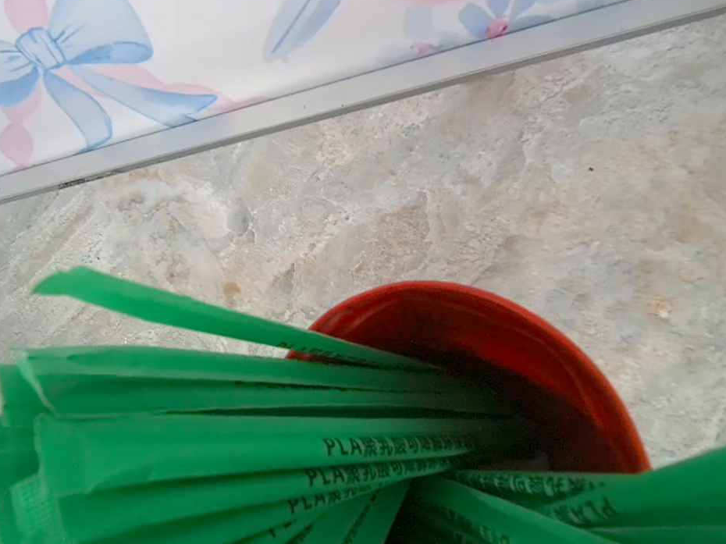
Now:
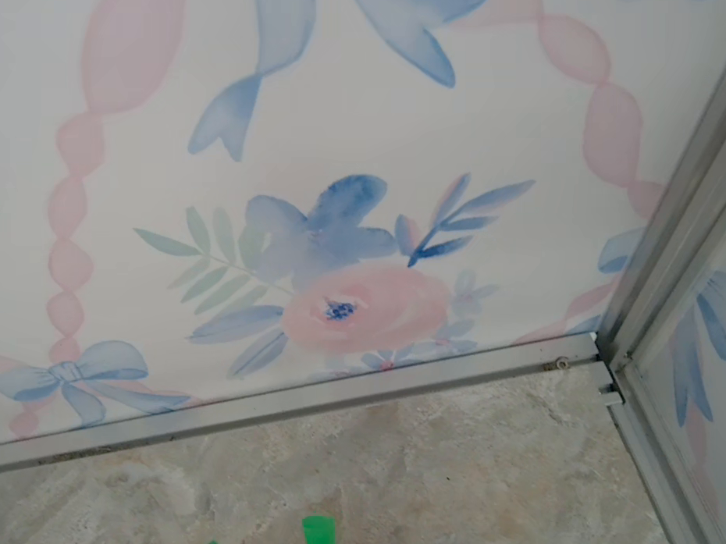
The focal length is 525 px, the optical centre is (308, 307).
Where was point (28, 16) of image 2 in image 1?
out of view
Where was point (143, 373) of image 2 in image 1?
[145, 51]
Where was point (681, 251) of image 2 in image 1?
out of view
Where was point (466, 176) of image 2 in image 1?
out of view
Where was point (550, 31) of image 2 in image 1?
out of view
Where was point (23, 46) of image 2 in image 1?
out of view
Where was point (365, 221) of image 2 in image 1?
out of view
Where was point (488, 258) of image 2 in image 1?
out of view
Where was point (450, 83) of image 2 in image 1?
out of view
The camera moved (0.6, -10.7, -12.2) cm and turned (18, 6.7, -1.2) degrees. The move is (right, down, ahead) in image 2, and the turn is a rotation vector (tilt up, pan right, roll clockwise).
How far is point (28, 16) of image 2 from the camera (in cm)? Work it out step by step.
Match in image 1: out of view, so can't triangulate
Depth ≈ 25.1 cm
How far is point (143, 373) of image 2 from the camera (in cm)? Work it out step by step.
Match in image 1: (145, 51)
Lens distortion: small, but non-square pixels can throw off triangulation
Depth ≈ 48.4 cm
